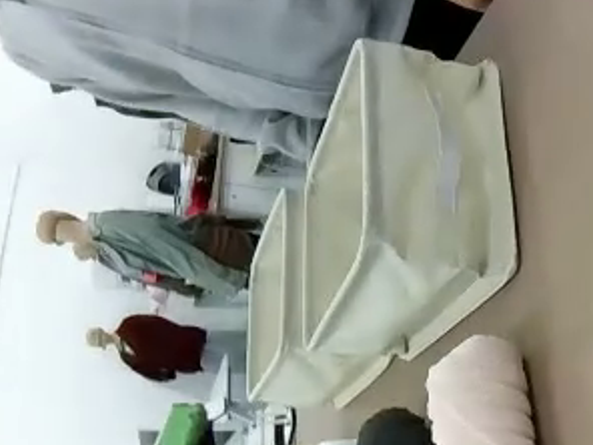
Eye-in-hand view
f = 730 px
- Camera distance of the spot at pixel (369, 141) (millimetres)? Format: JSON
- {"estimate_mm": 571}
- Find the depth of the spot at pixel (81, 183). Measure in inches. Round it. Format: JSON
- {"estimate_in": 210}
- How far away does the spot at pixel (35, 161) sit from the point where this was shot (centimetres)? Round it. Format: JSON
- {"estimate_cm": 530}
